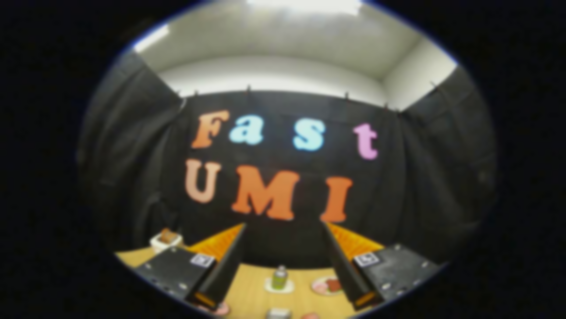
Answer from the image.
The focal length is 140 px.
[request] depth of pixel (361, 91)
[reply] 72.3cm
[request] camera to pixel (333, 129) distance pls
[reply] 42.7cm
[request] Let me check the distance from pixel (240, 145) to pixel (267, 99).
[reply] 20.5cm
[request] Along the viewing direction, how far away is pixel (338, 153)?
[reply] 41.1cm
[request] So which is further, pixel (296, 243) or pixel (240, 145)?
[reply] pixel (240, 145)
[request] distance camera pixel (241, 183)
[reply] 39.6cm
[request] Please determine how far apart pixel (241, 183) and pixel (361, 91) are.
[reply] 91.6cm
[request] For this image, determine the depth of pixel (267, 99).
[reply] 44.9cm
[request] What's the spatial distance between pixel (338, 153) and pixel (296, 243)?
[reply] 32.6cm
